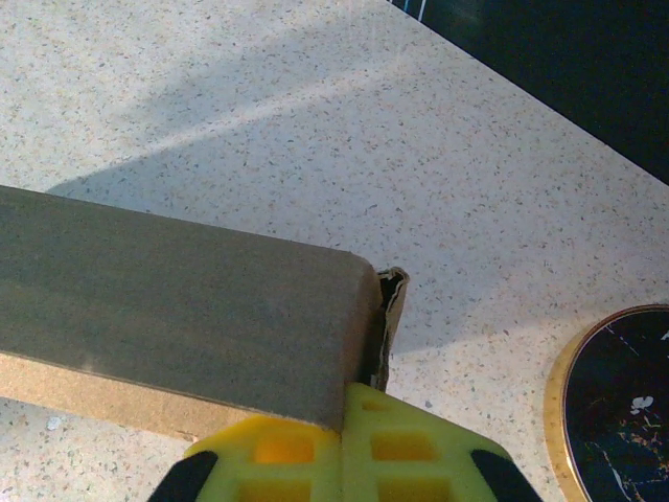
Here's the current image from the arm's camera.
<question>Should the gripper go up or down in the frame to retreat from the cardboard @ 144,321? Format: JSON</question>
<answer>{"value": "down"}</answer>
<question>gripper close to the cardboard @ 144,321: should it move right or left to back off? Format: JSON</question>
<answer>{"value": "right"}</answer>
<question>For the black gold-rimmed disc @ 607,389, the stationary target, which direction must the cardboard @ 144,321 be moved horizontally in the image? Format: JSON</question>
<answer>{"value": "right"}</answer>
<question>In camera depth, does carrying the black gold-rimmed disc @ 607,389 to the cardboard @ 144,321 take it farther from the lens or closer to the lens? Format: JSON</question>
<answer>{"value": "closer"}</answer>
